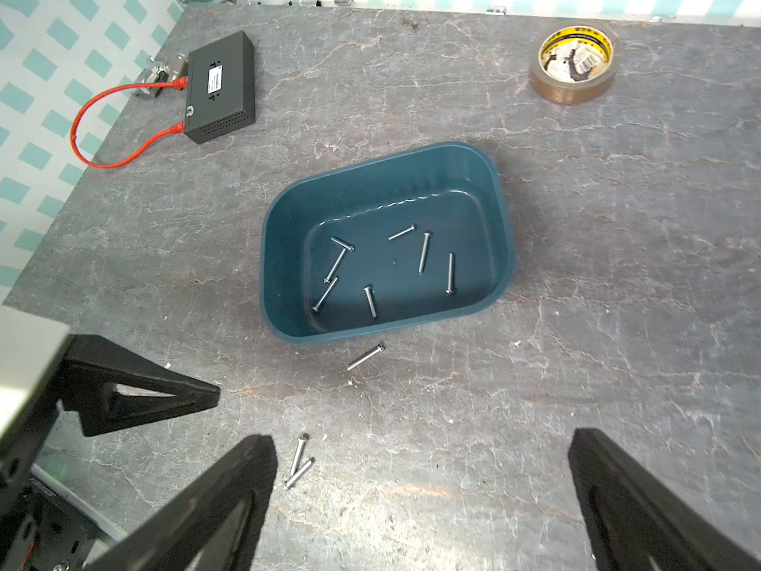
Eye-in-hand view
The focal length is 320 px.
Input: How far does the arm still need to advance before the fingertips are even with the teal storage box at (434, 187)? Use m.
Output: Ignoring sideways offset, the teal storage box at (434, 187) is ahead of the fingertips along the gripper's axis by 0.307 m.
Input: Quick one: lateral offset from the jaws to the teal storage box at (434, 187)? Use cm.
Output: The side-to-side move that centers the gripper on the teal storage box at (434, 187) is 1.0 cm right.
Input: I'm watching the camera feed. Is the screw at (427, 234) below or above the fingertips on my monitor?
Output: The screw at (427, 234) appears above the fingertips in the image.
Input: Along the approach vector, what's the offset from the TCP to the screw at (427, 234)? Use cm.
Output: The screw at (427, 234) lies ahead of the gripper tips, along the gripper axis, by 27.9 cm.
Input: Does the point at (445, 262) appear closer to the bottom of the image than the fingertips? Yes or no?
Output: No.
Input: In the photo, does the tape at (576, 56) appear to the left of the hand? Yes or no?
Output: No.
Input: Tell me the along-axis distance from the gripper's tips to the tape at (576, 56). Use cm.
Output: To be level with the tape at (576, 56), the gripper must still advance 37.8 cm.
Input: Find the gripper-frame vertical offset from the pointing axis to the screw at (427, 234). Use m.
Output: The up/down move of the end effector in its own frame that lines it up with the screw at (427, 234) is 0.033 m down.
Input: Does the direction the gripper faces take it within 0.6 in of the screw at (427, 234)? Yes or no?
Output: No.
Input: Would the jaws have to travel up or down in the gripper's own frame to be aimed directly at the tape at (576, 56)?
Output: In gripper coordinates, the vertical direction toward the tape at (576, 56) is up.
